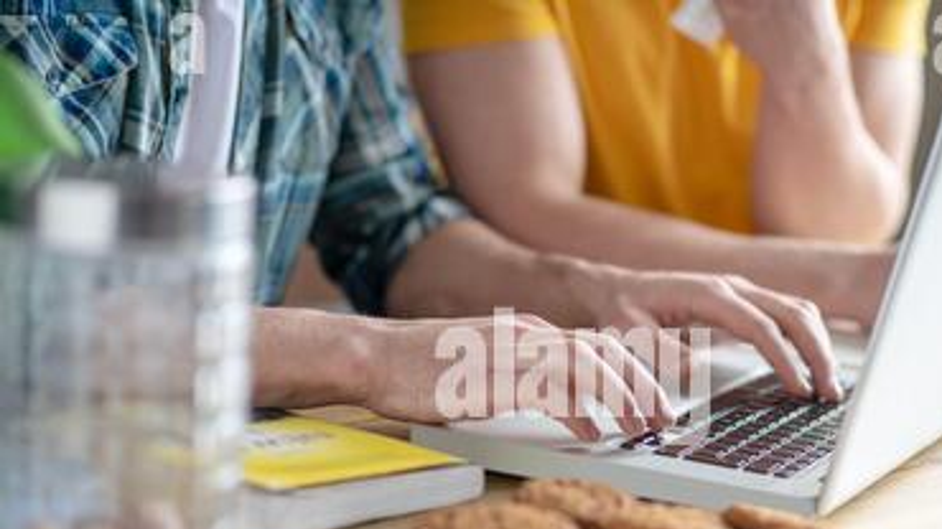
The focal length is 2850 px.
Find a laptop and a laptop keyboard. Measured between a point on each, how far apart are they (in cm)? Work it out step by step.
Laptop: at (902, 347), depth ≈ 132.5 cm
Laptop keyboard: at (757, 433), depth ≈ 144.9 cm
Gap in the image plane ≈ 7.2 cm
Depth gap = 144.9 - 132.5 = 12.4 cm
Total distance = √(gap in the image plane² + depth gap²) = √(7.2² + 12.4²) = 14.3 cm
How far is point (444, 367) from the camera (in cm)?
145.4
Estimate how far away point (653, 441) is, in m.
1.413
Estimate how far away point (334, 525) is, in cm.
130.0
